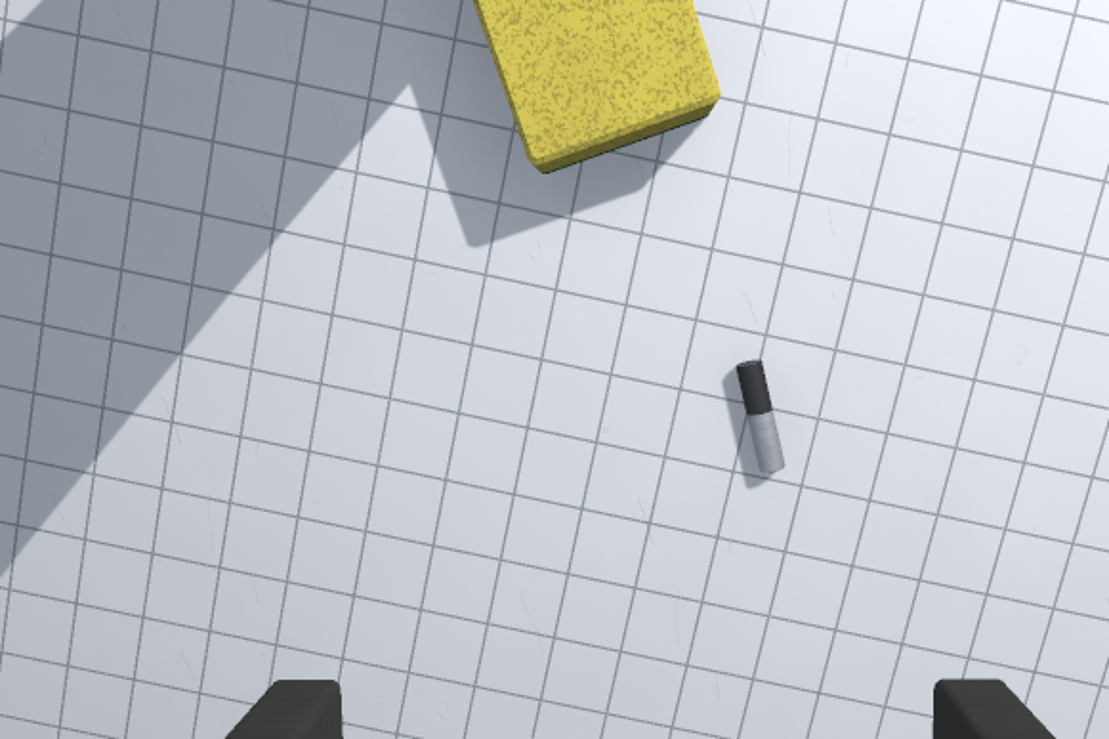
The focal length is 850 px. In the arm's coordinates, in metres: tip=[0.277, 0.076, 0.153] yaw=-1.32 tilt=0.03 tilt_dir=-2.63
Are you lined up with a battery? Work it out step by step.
Battery: at (760, 417)
Going straight down, the gripper lands at: (626, 411)
Error right in the image ≈ 0.052 m
Error up in the image ≈ -0.001 m
Image right, in the arm's axes = (cos(yaw), sin(yaw)) = (cos(-1.32), sin(-1.32)) = (0.248, -0.969)
Image up, in the arm's axes = (-sin(yaw), cos(yaw)) = (0.969, 0.248)
Move = error right × image right + error up × image up = 0.052 × (0.248, -0.969) + (-0.001) × (0.969, 0.248) = (0.012, -0.051) m
Goal = tip + move = (0.277, 0.076) + (0.012, -0.051) = (0.289, 0.025) m
Distance to move = √(0.012² + (-0.051)²) = 0.052 m
Lined up (within 0.02 m)? 0.052 ≥ 0.02, so no
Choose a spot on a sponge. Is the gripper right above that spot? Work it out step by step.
Sponge: at (585, 25)
Going straight down, the gripper lands at: (626, 411)
Error right in the image ≈ -0.012 m
Error up in the image ≈ 0.139 m
Image right, in the arm's axes = (cos(yaw), sin(yaw)) = (cos(-1.32), sin(-1.32)) = (0.248, -0.969)
Image up, in the arm's axes = (-sin(yaw), cos(yaw)) = (0.969, 0.248)
Move = error right × image right + error up × image up = -0.012 × (0.248, -0.969) + 0.139 × (0.969, 0.248) = (0.132, 0.046) m
Goal = tip + move = (0.277, 0.076) + (0.132, 0.046) = (0.409, 0.122) m
Distance to move = √(0.132² + 0.046²) = 0.140 m
Lined up (within 0.02 m)? 0.140 ≥ 0.02, so no
